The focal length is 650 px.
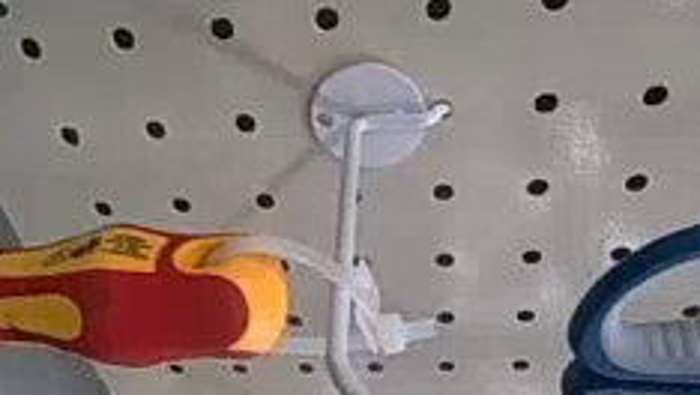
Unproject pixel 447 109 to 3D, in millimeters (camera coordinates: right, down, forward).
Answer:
(27, -25, 189)

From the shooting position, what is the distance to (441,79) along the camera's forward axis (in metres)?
0.18

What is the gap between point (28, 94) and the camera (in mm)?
197

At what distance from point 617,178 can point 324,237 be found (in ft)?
0.31

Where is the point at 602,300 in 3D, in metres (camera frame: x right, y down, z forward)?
(0.044, 0.018, 0.113)

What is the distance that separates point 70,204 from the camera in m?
0.22

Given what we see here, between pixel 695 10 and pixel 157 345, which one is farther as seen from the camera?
pixel 695 10

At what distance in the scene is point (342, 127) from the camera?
19.3 cm

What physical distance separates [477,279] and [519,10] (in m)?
0.10

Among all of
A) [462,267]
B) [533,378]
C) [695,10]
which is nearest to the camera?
[695,10]

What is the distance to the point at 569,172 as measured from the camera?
0.20 m

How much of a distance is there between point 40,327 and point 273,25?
0.10 m

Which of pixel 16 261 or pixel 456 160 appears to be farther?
pixel 456 160

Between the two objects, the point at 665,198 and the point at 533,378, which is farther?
the point at 533,378

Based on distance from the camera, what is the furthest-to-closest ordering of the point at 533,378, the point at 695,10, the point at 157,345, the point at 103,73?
the point at 533,378 > the point at 103,73 > the point at 695,10 > the point at 157,345

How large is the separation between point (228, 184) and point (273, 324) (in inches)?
3.39

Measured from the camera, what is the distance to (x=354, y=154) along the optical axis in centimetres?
17.4

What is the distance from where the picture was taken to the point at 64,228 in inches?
9.01

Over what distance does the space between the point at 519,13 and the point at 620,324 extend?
0.09m

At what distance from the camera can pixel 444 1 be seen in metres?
0.17

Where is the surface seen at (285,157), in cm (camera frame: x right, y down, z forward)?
(-2.0, -1.2, 20.3)

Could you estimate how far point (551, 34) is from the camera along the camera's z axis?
0.17m

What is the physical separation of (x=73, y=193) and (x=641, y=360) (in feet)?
0.59
